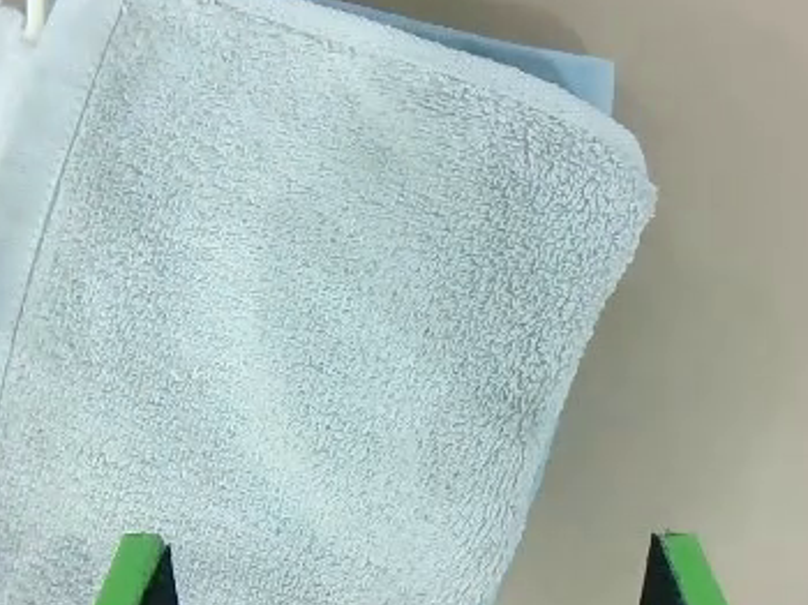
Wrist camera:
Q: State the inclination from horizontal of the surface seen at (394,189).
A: Approx. 4 degrees.
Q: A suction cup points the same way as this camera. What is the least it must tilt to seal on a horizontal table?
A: Approx. 14 degrees.
